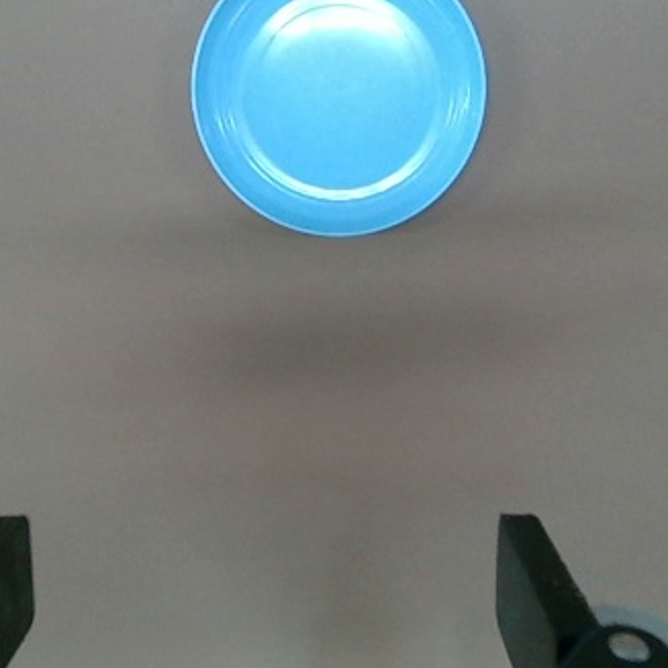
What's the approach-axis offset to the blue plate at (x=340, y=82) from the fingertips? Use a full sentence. For the fingertips to be even with the blue plate at (x=340, y=82), the arm must advance 39.3 centimetres.
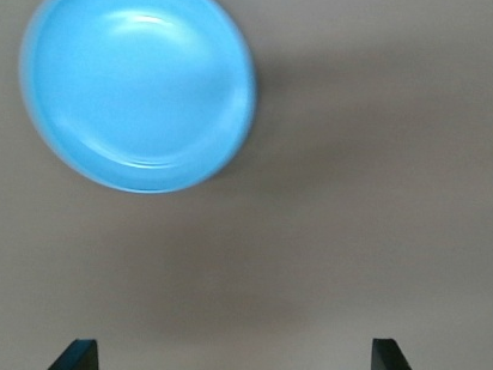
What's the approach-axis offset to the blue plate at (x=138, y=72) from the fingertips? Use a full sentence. For the fingertips to be even with the blue plate at (x=138, y=72), the arm must advance 26.3 centimetres.
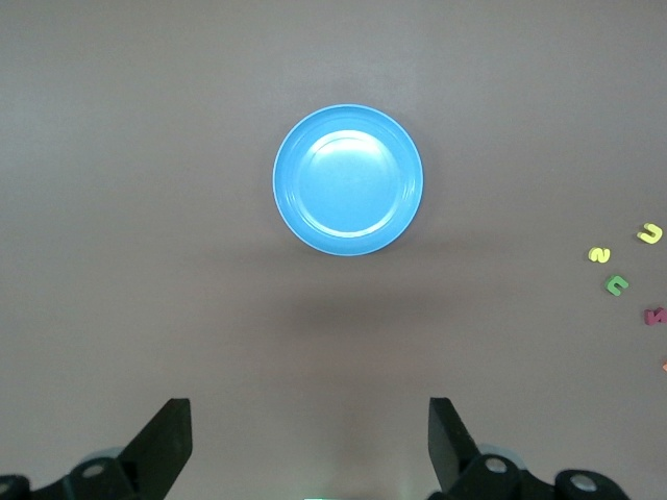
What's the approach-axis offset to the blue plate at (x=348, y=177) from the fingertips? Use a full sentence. For the fingertips to be even with the blue plate at (x=348, y=177), the arm must advance 39.3 centimetres.
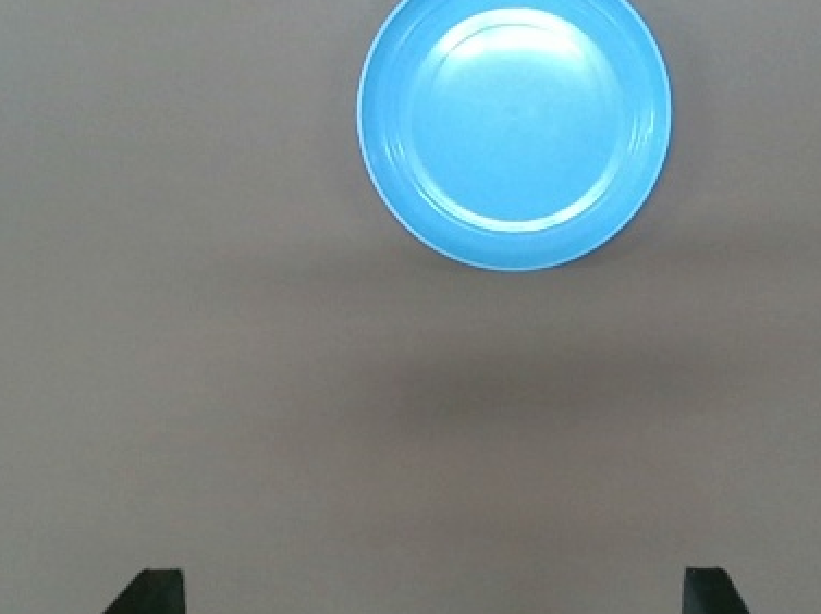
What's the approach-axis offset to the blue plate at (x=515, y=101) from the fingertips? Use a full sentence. For the fingertips to be even with the blue plate at (x=515, y=101), the arm must advance 39.2 centimetres.
